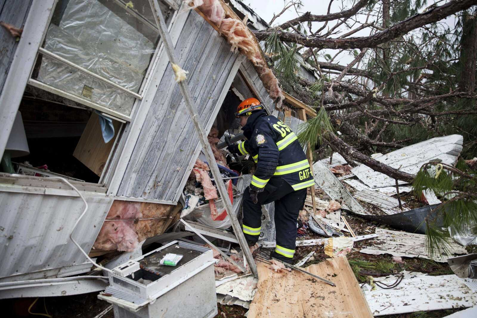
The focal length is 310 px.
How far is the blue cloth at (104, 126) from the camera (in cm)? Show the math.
Endpoints: (97, 111), (107, 143)
True span ≈ 27.4 cm
Span in pixels = √((107 - 97)² + (143 - 111)²) = 34 px
Depth = focal length × true span / span in pixels = 310 × 27.4 / 34 = 249.8 cm
